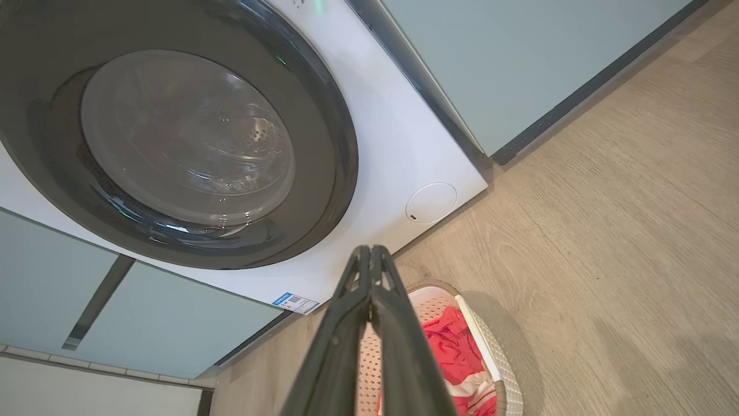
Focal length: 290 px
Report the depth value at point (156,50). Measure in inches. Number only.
13.0
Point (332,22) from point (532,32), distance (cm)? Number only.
30.3
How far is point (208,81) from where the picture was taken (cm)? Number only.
37.8
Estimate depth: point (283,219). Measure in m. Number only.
0.523
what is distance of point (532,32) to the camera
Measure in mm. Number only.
424
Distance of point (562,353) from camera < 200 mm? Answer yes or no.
No.
